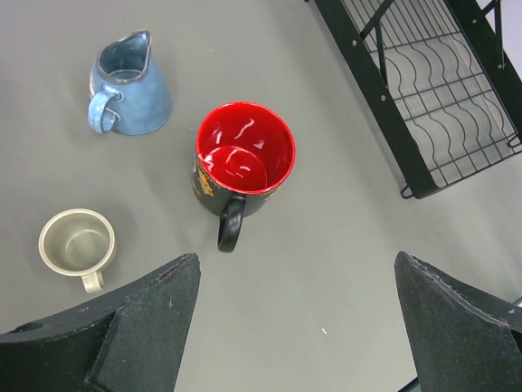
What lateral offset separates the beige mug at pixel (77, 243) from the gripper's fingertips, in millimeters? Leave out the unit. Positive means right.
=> -245
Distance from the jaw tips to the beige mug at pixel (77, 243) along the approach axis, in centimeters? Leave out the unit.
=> 14.5
